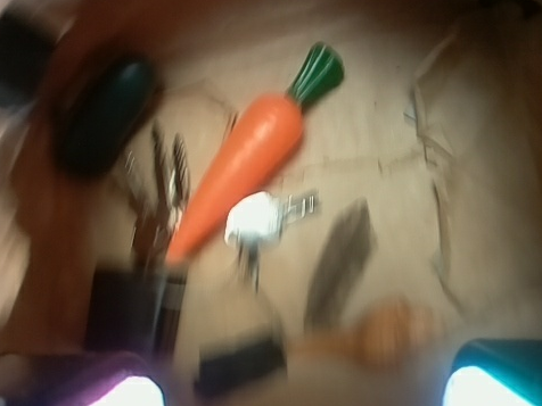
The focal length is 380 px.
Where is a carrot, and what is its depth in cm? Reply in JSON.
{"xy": [267, 133], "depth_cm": 18.4}
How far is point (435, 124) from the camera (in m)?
0.20
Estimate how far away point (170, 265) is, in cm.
20.9
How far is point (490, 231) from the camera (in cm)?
19.8
